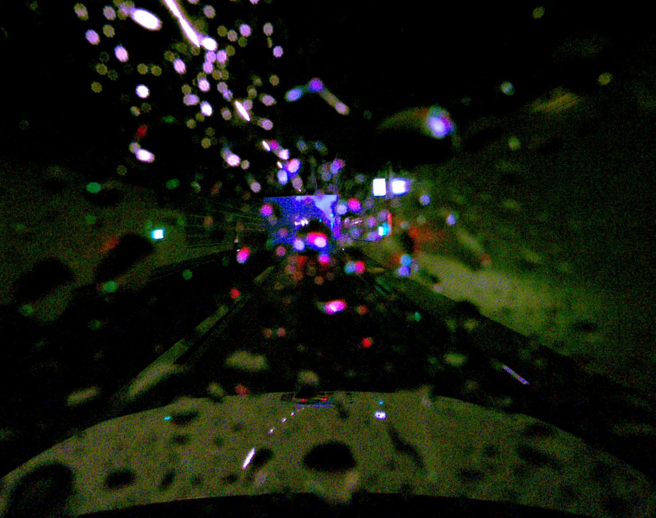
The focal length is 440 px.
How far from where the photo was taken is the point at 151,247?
53.6 feet

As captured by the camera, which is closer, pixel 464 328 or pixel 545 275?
pixel 545 275

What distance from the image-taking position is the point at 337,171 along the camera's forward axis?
2855 centimetres

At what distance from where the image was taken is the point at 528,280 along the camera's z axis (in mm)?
5915

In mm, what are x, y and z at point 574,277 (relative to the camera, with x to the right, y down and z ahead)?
(2634, 186, 4892)

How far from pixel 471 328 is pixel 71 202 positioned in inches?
395

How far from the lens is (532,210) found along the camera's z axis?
18.4ft

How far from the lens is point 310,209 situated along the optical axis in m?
24.7

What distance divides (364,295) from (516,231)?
410 centimetres

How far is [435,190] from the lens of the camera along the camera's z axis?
9.68 metres

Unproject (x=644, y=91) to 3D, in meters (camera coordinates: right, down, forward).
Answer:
(2.61, -1.37, 3.67)

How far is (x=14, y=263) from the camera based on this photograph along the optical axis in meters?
8.96

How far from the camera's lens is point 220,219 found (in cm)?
2734

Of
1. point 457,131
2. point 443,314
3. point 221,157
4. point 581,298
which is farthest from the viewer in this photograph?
point 221,157

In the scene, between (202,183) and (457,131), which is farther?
(202,183)

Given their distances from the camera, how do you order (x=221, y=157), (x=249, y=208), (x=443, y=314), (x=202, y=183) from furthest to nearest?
(x=249, y=208), (x=202, y=183), (x=221, y=157), (x=443, y=314)

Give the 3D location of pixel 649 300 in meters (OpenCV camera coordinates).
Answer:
(2.67, 0.33, 3.83)

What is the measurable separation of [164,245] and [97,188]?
554cm

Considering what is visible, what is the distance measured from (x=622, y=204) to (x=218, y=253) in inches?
917

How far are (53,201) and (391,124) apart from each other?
10.0 meters

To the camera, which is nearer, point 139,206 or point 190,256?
point 139,206

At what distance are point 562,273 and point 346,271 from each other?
9.85 m

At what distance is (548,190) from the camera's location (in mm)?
5243
